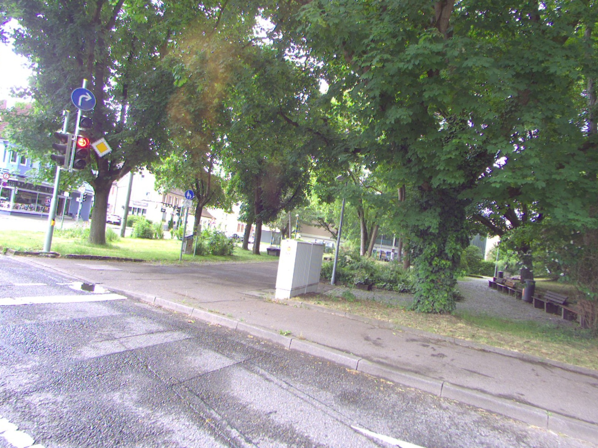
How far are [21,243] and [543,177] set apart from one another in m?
14.6

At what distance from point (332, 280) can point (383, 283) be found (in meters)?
2.44

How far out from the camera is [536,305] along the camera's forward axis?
15.5 m

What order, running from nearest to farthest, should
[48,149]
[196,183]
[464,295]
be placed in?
1. [48,149]
2. [464,295]
3. [196,183]

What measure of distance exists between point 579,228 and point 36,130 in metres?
16.4

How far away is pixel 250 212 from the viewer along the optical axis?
27.5m

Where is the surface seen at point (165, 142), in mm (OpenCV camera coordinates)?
(-5078, -3002, 14408)

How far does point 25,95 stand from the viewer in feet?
49.1

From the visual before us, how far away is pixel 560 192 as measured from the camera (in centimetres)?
603

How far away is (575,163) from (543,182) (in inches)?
42.5

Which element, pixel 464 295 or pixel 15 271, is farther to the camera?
pixel 464 295

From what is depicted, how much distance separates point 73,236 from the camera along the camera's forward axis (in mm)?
19656

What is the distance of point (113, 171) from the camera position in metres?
16.5

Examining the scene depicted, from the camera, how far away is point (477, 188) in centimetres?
809

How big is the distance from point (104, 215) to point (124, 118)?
4.11 metres

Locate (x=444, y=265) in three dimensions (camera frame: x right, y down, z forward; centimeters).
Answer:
(331, 90, 825)

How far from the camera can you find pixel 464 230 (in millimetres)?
8478

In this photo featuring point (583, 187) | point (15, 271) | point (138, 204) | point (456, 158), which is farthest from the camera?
point (138, 204)

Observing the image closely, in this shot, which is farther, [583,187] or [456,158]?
[583,187]

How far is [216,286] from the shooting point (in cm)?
959

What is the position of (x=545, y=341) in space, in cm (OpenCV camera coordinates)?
(500, 229, 722)

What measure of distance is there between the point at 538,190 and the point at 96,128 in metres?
15.7

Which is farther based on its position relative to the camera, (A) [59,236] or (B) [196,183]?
(B) [196,183]
